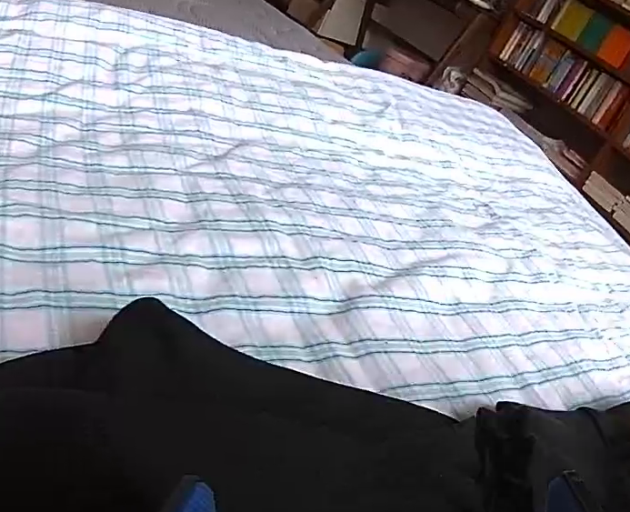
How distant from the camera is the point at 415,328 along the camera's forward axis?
1.144 feet

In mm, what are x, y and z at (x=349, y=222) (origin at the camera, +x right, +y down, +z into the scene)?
(26, -26, 428)

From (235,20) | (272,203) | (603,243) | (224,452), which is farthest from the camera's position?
(235,20)

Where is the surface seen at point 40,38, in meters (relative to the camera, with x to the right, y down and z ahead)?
(-0.264, -0.213, 0.462)

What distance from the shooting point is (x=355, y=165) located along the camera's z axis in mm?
542

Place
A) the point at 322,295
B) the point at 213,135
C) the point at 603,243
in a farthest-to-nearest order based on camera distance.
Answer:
the point at 603,243 > the point at 213,135 > the point at 322,295

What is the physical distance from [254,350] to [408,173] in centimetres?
35.9

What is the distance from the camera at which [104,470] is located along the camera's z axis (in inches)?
6.00

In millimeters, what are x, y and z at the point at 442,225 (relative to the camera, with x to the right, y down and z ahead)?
(113, -28, 492)

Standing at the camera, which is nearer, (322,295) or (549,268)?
(322,295)

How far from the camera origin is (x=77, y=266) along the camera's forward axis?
272mm

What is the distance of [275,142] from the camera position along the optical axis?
509mm

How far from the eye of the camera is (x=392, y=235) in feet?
1.449

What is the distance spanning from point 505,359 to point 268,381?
0.636 ft

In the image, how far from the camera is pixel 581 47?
87.35 inches

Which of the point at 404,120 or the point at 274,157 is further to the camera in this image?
the point at 404,120

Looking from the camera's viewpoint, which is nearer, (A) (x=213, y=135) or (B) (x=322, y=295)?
(B) (x=322, y=295)

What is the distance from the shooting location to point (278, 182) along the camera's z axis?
0.446 metres

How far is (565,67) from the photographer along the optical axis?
2.314 meters

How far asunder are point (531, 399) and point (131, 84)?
426 mm

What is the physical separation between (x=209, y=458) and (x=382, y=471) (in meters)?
0.068

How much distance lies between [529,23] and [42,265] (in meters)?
2.724

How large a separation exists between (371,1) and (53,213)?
3.670 m
